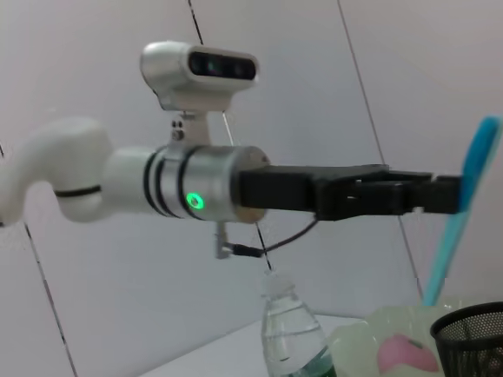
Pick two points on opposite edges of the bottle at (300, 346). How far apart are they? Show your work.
True span ≈ 5.8 cm
Edge pixels: (264, 357), (325, 340)
Span in pixels = √((325 − 264)² + (357 − 340)²) = 63 px
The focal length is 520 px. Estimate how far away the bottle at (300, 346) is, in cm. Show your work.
Depth = focal length × true span / span in pixels = 520 × 5.8 / 63 = 47.9 cm
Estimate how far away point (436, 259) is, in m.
0.70
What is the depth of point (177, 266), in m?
1.02
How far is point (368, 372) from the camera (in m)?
0.62
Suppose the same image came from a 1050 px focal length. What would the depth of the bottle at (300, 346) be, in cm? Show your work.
Depth = focal length × true span / span in pixels = 1050 × 5.8 / 63 = 96.7 cm
